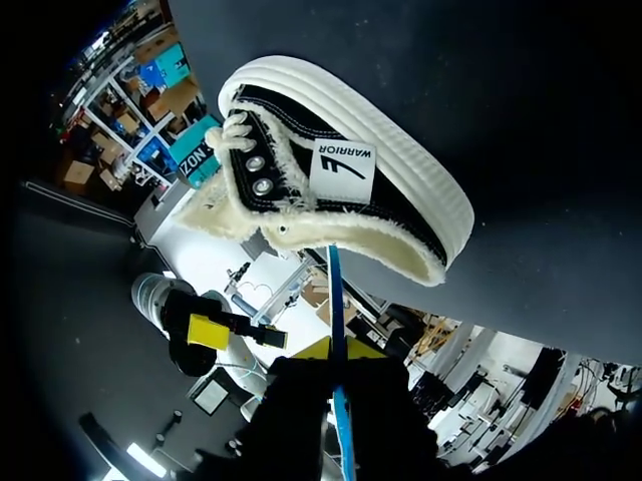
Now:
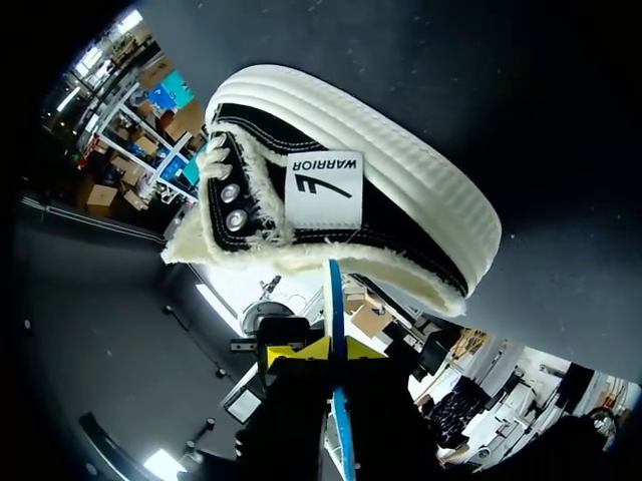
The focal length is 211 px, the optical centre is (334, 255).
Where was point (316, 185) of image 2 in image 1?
[338, 166]
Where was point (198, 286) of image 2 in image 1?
[165, 273]
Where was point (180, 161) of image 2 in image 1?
[158, 142]
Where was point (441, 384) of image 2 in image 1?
hidden
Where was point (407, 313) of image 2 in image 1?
[372, 307]
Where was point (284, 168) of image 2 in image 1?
[308, 149]
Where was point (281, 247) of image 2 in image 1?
[306, 211]
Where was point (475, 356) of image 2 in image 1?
[438, 354]
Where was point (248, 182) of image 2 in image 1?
[274, 157]
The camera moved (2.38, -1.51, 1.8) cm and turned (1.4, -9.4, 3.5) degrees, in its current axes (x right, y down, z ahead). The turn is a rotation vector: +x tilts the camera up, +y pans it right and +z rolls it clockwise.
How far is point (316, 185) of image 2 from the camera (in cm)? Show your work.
In image 1: (338, 166)
Lens distortion: small
With the camera's turn undone = (338, 166) rotated by (-1.4, 9.4, -3.5) degrees = (367, 170)
Parallax in x = 367 − 316 = 51 px
Pixels from centre = 367 − 334 = 33 px
Depth = (focal length × move right − pixels from centre × move ahead) / parallax = (211 × 2.38 − 33 × 1.8) / 51 = (502.18 − 59.4) / 51 = 442.78 / 51 = 8.7 cm
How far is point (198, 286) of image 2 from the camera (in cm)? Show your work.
In image 1: (165, 273)
Lens distortion: too large to triangulate
Depth ≈ 291.3 cm
